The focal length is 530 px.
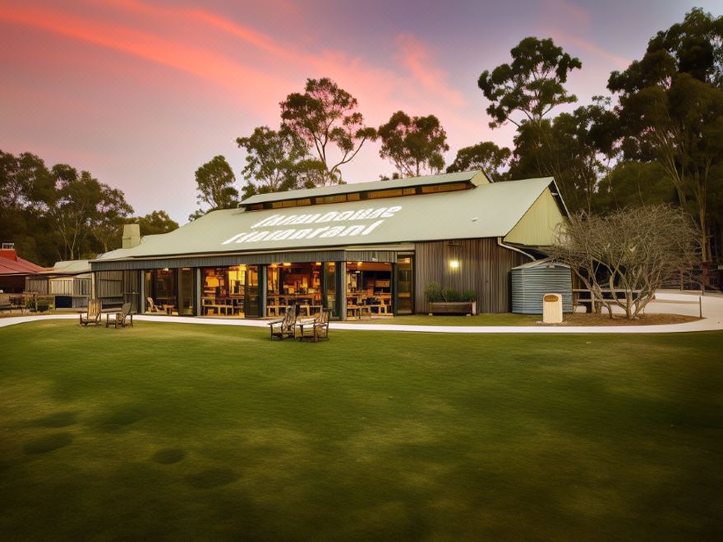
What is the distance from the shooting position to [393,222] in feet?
90.3

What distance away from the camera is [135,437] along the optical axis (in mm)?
6333

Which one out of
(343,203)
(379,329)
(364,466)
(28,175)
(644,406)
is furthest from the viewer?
(28,175)

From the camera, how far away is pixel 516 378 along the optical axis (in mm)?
9764

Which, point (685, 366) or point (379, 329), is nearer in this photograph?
point (685, 366)

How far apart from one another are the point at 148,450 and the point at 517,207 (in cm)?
2274

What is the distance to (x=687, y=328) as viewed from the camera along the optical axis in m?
16.9

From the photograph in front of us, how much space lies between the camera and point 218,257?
85.3ft

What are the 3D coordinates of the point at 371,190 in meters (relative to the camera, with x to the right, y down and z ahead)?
(0.61, -4.84, 32.27)

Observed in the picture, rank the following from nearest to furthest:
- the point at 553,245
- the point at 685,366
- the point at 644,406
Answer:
the point at 644,406
the point at 685,366
the point at 553,245

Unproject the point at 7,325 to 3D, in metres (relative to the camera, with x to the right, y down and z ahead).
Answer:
(-13.14, 2.03, 19.53)

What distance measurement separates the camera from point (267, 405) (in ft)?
25.7

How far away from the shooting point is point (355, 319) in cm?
2275

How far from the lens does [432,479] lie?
203 inches

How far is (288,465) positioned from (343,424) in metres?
1.52

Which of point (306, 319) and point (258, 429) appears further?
point (306, 319)

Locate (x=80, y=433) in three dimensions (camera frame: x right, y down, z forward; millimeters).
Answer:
(-3470, 2006, 6522)

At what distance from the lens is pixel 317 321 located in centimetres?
1491

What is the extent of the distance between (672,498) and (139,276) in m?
29.8

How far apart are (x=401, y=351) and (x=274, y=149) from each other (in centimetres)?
4903

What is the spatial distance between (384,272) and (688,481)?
2270 cm

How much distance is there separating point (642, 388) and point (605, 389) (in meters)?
0.67

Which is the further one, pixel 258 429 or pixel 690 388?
pixel 690 388
